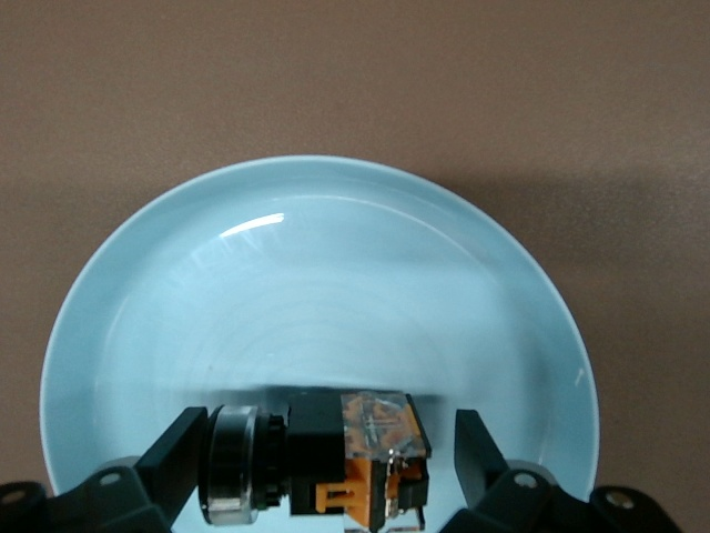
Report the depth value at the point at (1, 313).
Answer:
Estimated at 16.1 cm.
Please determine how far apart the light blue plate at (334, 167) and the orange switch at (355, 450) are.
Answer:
Roughly 8.4 cm in a straight line.
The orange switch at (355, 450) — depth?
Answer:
That's 12.5 cm.
